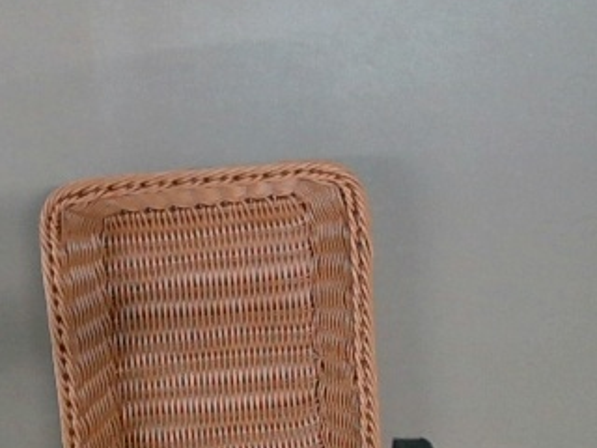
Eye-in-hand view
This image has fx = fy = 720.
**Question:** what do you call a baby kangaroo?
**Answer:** a joey

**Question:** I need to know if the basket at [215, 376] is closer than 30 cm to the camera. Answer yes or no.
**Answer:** No

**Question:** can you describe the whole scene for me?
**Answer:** a brown woven basket with a braided rim sits on a plain grey surface, seen from above. it looks empty, and its lower end is cut off by the bottom of the photo. a small bit of something dark pokes in at the bottom edge, to the right of the basket.

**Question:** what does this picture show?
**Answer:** an empty brown wicker-style basket on a grey surface, viewed from above.

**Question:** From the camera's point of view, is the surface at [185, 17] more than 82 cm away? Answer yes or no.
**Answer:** No

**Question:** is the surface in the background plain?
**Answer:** yes, it's plain

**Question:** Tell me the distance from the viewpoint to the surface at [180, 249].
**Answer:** 58.6 cm

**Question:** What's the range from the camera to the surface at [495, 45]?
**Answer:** 59.1 cm

